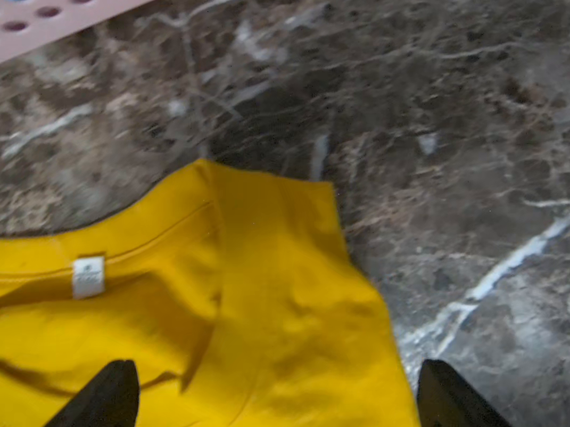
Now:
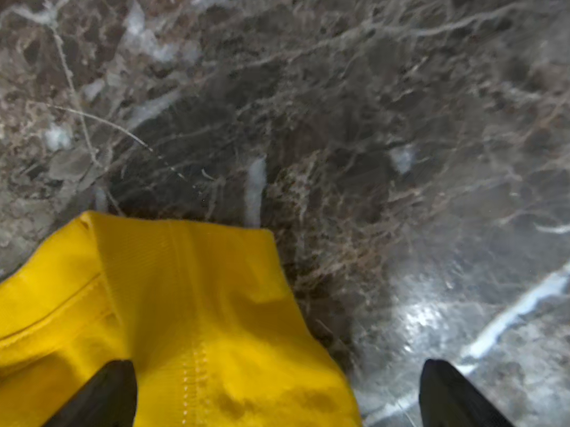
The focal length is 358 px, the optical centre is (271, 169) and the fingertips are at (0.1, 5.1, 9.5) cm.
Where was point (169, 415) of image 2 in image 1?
[253, 308]
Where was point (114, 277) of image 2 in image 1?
[222, 204]
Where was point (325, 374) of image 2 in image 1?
[367, 291]
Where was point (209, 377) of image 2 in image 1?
[282, 284]
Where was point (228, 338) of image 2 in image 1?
[298, 258]
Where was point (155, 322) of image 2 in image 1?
[247, 238]
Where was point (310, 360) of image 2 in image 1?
[357, 280]
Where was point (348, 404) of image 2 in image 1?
[383, 313]
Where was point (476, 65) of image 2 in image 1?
[482, 81]
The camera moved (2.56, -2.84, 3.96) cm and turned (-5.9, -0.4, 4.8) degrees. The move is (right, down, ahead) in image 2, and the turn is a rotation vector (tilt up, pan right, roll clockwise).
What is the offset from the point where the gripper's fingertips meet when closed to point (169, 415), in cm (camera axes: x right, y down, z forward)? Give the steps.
Match in image 1: (253, 308)
Lens distortion: small
With the camera's turn undone = (253, 308) rotated by (5.9, 0.4, -4.8) degrees = (266, 268)
Disparity in y = 268 - 415 = -147 px
Pixels from centre = 268 - 169 = 99 px
Depth = (focal length × move down - pixels from centre × move ahead) / disparity = (358 × (-2.84) - 99 × 3.96) / (-147) = (-1016.72 - 392.04) / (-147) = -1408.76 / (-147) = 9.6 cm
Right of the camera ≈ -2.8 cm
Down from the camera ≈ 6.1 cm
Offset = (right, down, depth) - fingertips = (-2.8, 6.1, 9.6) - (0.1, 5.1, 9.5) = (-2.9, 1.0, 0.1) cm
If I closed now, would that point be between the fingertips? maybe
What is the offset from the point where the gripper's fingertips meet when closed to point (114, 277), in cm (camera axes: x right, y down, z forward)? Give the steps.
Match in image 1: (222, 204)
Lens distortion: small
With the camera's turn undone = (222, 204) rotated by (5.9, 0.4, -4.8) degrees = (226, 171)
Disparity in x = 226 - 114 = 112 px
Pixels from centre = 226 - 271 = -45 px
Depth = (focal length × move right - pixels from centre × move ahead) / disparity = (358 × 2.56 - (-45) × 3.96) / 112 = (916.48 - (-178.2)) / 112 = 1094.68 / 112 = 9.8 cm
Right of the camera ≈ -4.3 cm
Down from the camera ≈ 2.7 cm
Offset = (right, down, depth) - fingertips = (-4.3, 2.7, 9.8) - (0.1, 5.1, 9.5) = (-4.4, -2.4, 0.3) cm
If I closed now, would that point be between the fingertips? no
